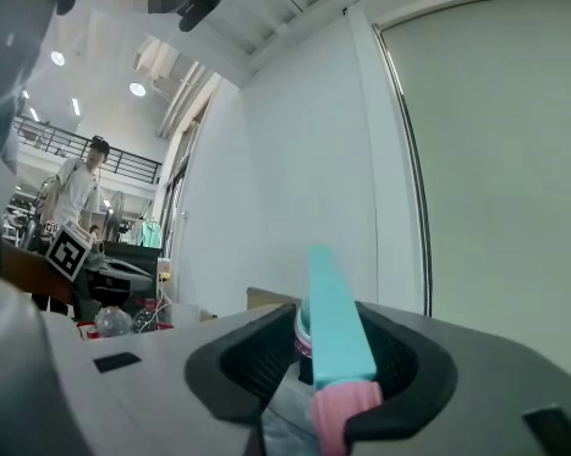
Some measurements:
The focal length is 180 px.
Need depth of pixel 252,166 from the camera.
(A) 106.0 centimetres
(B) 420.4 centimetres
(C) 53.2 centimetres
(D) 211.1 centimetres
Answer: (A)
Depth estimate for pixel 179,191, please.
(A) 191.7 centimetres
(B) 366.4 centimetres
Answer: (B)
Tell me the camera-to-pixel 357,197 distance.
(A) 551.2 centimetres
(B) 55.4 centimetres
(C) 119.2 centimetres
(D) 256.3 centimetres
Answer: (B)
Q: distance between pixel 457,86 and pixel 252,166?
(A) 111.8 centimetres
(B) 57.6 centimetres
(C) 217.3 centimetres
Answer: (A)
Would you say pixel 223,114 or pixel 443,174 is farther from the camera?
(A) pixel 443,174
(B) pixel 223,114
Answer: (B)
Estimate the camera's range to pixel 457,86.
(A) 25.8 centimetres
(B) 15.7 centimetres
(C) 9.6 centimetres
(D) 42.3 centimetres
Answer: (D)
